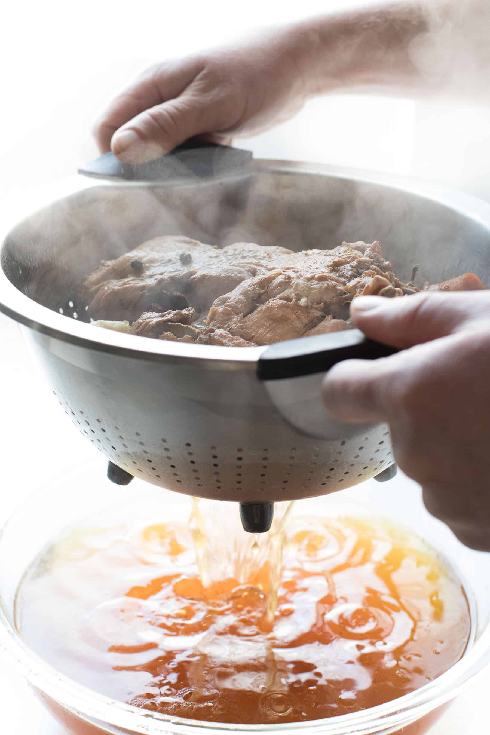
Which object has the greater depth, point column 483, row 514 or the black colander handle at column 174, row 163?
Answer:
The black colander handle at column 174, row 163
What distance is there between point column 5, row 492 and the black colander handle at column 174, row 163? A rough figure will do.
Answer:
About 26 cm
Quick one: depth of point column 389, row 562? A rough figure will do.
Answer:
About 69 cm
What's the z-distance of point column 5, row 492 from the camera? A rough figure will do.
Answer:
About 71 cm
